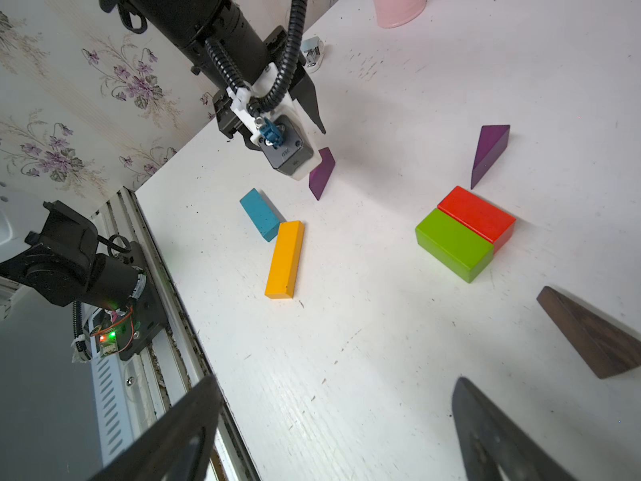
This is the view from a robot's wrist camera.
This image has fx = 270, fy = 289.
Question: i need the depth for the spot at (212, 197)
No need to be exact.
Answer: 46 cm

Question: What's the camera's distance to the spot at (563, 403)? No need to be exact.
Answer: 18 cm

Question: Would you say the spot at (344, 41) is behind the spot at (45, 293), depth-wise, from the camera's view?
Answer: Yes

